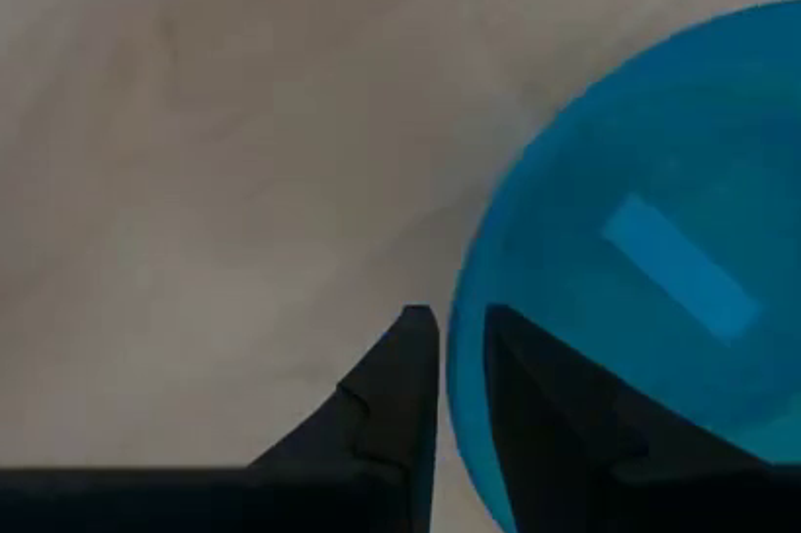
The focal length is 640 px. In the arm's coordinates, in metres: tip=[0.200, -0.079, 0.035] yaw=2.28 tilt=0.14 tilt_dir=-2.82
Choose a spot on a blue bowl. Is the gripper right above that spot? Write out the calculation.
Blue bowl: pixel (751, 235)
Where the gripper would land: (436, 258)
Error right in the image ≈ 0.073 m
Error up in the image ≈ 0.006 m
Image right, in the arm's axes = (cos(yaw), sin(yaw)) = (cos(2.28), sin(2.28)) = (-0.651, 0.759)
Image up, in the arm's axes = (-sin(yaw), cos(yaw)) = (-0.759, -0.651)
Move = error right * image right + error up * image up = 0.073 * (-0.651, 0.759) + 0.006 * (-0.759, -0.651) = (-0.052, 0.052) m
New position = tip + move = (0.200, -0.079) + (-0.052, 0.052) = (0.148, -0.027) m
Distance to move = sqrt((-0.052)^2 + 0.052^2) = 0.074 m
Lined up (within 0.02 m)? 0.074 >= 0.02, so no
